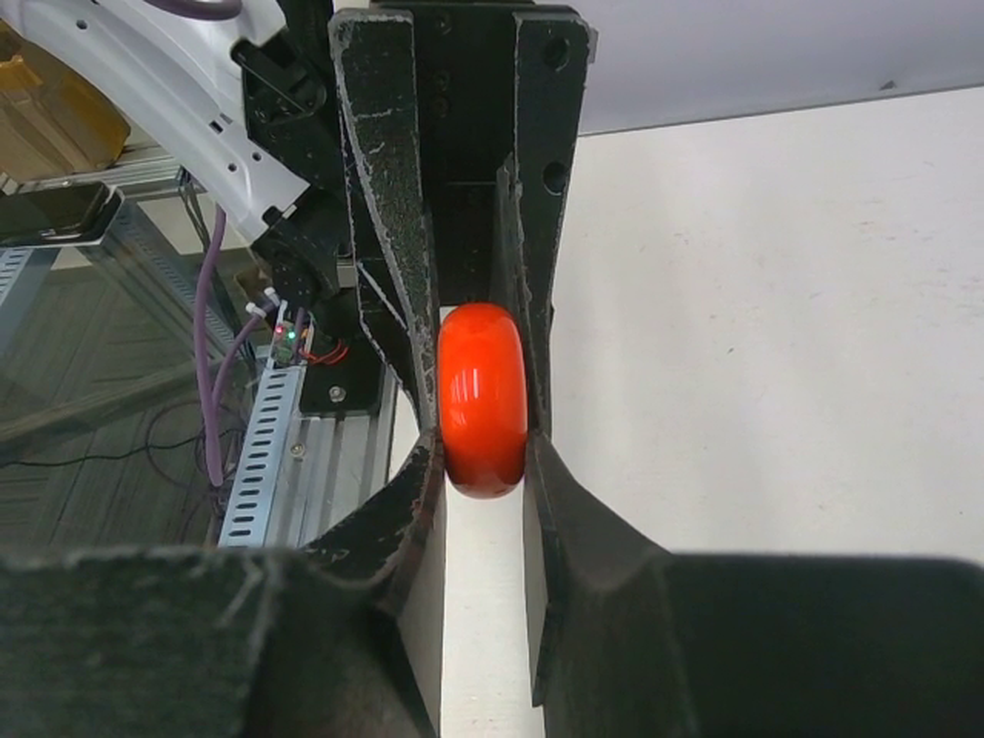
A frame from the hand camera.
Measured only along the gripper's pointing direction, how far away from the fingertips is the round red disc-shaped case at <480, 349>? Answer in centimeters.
Around 0.7 centimeters to go.
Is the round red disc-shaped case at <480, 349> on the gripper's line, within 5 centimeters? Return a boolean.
true
